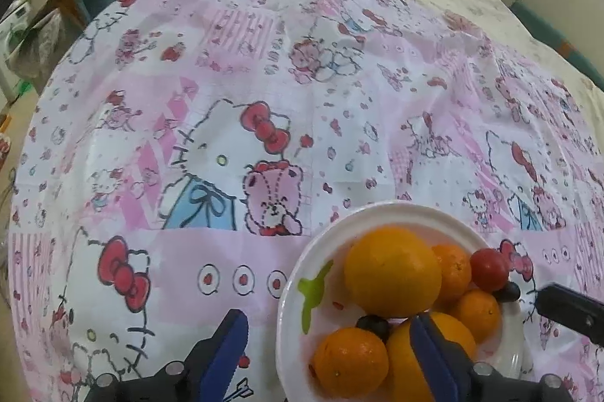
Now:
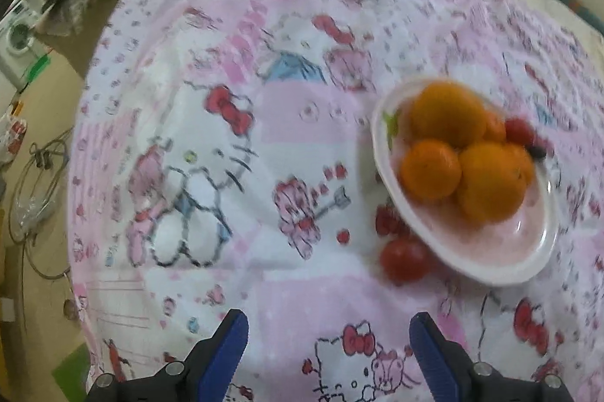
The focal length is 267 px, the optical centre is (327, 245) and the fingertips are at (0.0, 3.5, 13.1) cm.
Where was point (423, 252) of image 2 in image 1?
out of view
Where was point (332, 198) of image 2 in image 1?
[235, 389]
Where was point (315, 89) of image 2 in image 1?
[220, 241]
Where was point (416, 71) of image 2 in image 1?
[366, 189]
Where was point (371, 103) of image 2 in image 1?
[293, 254]
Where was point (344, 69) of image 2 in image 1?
[265, 199]
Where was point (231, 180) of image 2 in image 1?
[129, 366]
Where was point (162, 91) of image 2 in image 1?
[68, 228]
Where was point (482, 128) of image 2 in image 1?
[434, 290]
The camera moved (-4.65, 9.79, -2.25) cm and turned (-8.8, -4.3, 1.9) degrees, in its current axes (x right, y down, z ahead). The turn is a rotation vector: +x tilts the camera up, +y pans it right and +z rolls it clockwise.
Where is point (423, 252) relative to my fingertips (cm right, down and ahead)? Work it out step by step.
Match in image 1: out of view, so can't triangulate
Depth by eye ~ 16.2 cm
Right of the camera ~ 6.1 cm
Down from the camera ~ 0.4 cm
From the fingertips = (right, down, depth) - fingertips = (6.1, 0.4, 16.2) - (0.0, 3.5, 13.1) = (6.1, -3.1, 3.1) cm
Would the fingertips close on that exact spot? no
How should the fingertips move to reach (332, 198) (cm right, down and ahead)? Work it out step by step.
Match in image 1: (235, 389)
Lens distortion: too large to triangulate
Depth by eye ~ 17.7 cm
Right of the camera = (x - centre x) * depth / focal length = (332 - 327) * 17.7 / 267 = 0.3 cm
Down from the camera = (y - centre y) * depth / focal length = (198 - 245) * 17.7 / 267 = -3.1 cm
From the fingertips = (right, down, depth) - fingertips = (0.3, -3.1, 17.7) - (0.0, 3.5, 13.1) = (0.3, -6.6, 4.6) cm
Would the fingertips close on that exact spot? no
